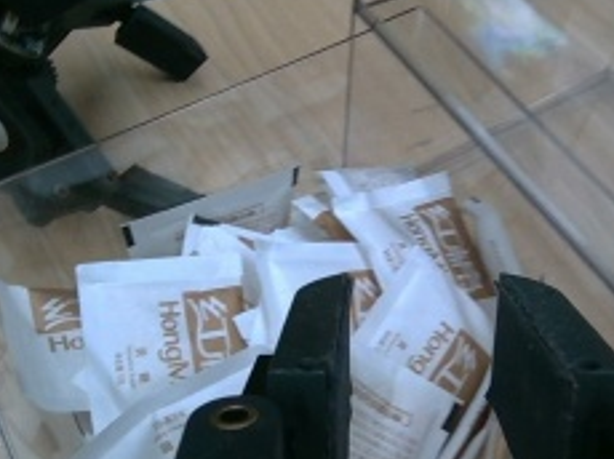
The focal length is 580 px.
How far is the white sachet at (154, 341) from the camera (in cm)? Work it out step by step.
Physical size ~ 4.5 cm
Endpoints: (85, 344), (242, 339)
Apparent size = sqrt((242 - 85)**2 + (344 - 339)**2) = 157 px
Depth = focal length * physical size / apparent size = 580 * 4.5 / 157 = 16.6 cm
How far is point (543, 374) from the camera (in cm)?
8.3
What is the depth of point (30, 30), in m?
0.212
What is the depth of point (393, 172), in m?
0.235
